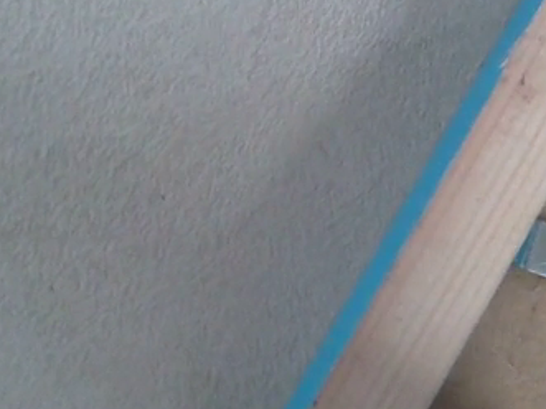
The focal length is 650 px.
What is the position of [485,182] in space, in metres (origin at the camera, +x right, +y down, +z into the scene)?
(0.030, -0.003, 0.088)

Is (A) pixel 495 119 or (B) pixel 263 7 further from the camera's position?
(B) pixel 263 7

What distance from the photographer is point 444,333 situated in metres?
0.087

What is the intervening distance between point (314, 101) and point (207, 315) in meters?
0.039

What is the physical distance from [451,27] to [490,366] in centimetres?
5.7

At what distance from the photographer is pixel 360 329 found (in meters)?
0.087

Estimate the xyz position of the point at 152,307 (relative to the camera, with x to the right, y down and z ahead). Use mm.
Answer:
(-19, 17, 106)

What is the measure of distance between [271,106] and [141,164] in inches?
0.91

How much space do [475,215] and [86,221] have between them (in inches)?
2.40

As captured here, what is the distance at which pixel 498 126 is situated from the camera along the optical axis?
89mm

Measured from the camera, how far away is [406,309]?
0.286ft

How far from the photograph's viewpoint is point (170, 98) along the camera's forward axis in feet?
0.355

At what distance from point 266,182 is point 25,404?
5.3 centimetres

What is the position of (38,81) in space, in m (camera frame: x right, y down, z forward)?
(-0.037, -0.019, 0.108)

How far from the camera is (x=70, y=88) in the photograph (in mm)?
108

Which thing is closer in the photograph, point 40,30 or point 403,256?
point 403,256

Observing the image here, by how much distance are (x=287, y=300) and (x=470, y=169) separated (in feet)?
0.120

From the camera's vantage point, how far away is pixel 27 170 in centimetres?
10.7

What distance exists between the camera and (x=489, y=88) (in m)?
0.092

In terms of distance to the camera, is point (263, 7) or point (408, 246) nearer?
point (408, 246)

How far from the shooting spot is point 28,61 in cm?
10.9
